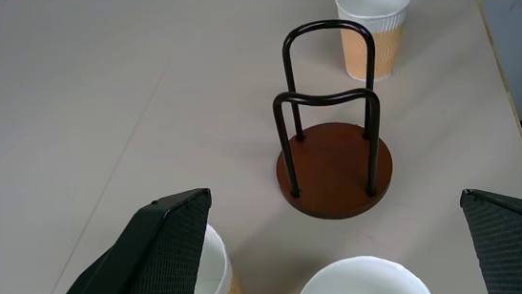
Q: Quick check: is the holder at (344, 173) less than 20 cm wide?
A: yes
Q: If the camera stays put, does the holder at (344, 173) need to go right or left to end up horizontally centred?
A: left
